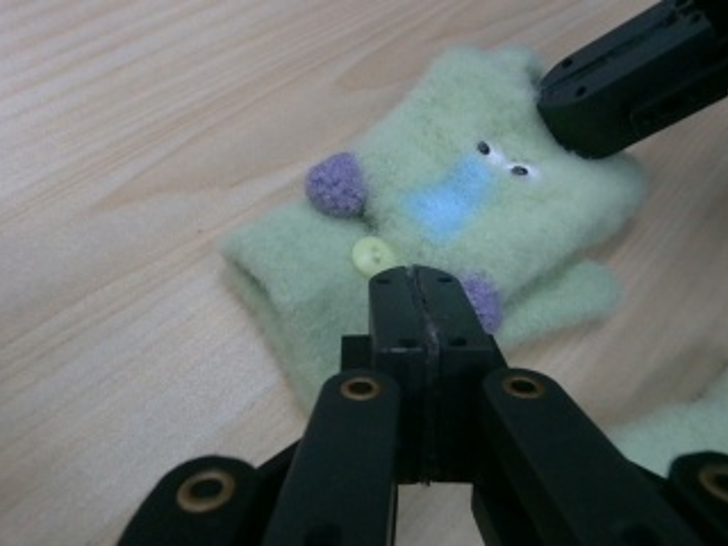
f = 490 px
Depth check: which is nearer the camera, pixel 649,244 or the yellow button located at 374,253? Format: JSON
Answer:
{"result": "yellow button located at 374,253"}
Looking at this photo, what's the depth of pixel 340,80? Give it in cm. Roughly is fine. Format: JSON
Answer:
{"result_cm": 17}
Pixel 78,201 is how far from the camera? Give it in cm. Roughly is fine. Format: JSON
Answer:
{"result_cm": 13}
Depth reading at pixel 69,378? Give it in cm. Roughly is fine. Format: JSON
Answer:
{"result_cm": 11}
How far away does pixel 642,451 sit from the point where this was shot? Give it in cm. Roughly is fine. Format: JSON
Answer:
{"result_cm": 9}
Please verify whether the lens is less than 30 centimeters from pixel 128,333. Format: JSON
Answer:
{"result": true}
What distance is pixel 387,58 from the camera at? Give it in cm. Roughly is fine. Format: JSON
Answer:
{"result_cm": 18}
